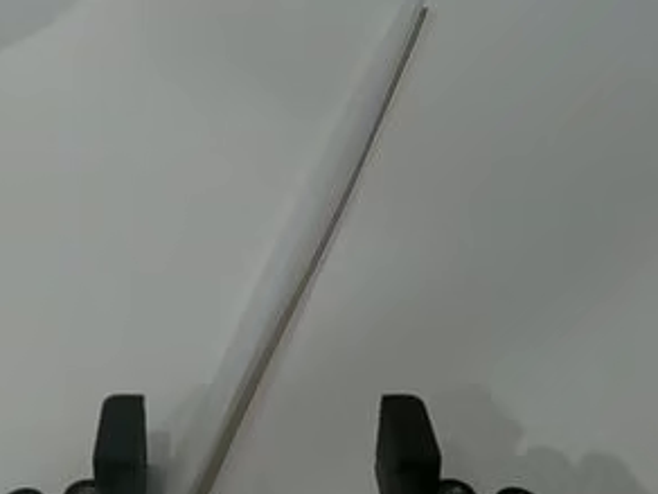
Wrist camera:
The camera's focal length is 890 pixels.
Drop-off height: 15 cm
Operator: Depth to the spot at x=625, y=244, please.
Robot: Approximately 9.3 inches.
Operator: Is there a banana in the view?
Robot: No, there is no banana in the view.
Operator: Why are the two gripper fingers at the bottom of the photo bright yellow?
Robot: The two gripper fingers are not bright yellow; they are black or very dark.
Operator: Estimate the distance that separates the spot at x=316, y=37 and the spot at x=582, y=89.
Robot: Approximately 3.2 inches.
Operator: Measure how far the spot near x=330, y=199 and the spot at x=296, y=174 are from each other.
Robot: Approximately 0.5 inches.
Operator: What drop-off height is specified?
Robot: The specified drop-off height is 15 cm.
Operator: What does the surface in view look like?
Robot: It is a plain, pale grey or white surface.
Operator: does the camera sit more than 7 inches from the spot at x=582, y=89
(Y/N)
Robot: Y.
